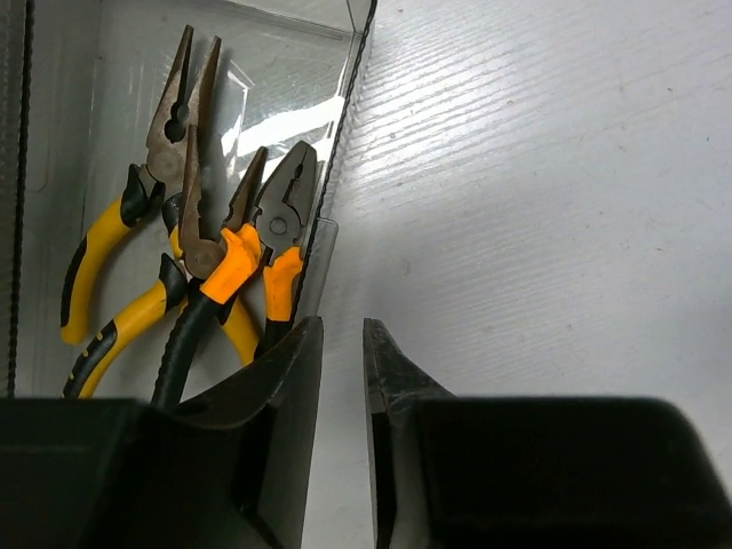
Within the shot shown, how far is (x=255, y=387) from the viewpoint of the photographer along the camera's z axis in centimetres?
9.3

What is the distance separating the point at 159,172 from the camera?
208 millimetres

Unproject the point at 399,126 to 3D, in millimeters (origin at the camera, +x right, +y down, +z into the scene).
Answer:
(20, -73, 215)

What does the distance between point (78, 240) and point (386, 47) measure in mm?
185

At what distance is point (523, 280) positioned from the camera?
226 mm

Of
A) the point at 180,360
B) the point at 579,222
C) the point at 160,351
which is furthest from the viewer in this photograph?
the point at 160,351

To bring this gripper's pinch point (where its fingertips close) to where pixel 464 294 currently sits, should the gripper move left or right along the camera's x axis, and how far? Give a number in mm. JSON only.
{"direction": "right", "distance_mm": 60}

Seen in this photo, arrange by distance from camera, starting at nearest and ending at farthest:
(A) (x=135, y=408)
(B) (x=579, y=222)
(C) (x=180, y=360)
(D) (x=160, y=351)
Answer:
1. (A) (x=135, y=408)
2. (C) (x=180, y=360)
3. (B) (x=579, y=222)
4. (D) (x=160, y=351)

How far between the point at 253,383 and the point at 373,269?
0.474 feet

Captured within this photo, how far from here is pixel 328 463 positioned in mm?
253

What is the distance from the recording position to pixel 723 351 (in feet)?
0.741

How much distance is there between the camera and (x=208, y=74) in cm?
20.4

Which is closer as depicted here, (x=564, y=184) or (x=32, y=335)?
(x=564, y=184)

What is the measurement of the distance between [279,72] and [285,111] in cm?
1.8

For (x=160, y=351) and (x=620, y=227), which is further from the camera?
(x=160, y=351)

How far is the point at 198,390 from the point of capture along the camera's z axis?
0.283ft

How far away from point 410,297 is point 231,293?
0.089 m

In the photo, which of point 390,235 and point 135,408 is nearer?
point 135,408

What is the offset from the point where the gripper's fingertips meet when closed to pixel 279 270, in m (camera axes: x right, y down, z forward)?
(-0.031, -0.021, 0.060)

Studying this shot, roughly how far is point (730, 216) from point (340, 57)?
0.201m

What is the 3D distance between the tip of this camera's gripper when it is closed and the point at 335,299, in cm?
8.5

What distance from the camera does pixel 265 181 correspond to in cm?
22.0

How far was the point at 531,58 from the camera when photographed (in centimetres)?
20.5

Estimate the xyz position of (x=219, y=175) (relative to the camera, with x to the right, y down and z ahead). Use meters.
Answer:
(-0.069, -0.052, 0.224)

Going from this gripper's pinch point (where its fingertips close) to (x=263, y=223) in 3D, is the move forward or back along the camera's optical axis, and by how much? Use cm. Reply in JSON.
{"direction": "forward", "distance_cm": 5.7}

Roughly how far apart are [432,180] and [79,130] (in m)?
0.177

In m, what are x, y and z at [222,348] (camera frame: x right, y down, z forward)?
(-0.073, 0.038, 0.243)
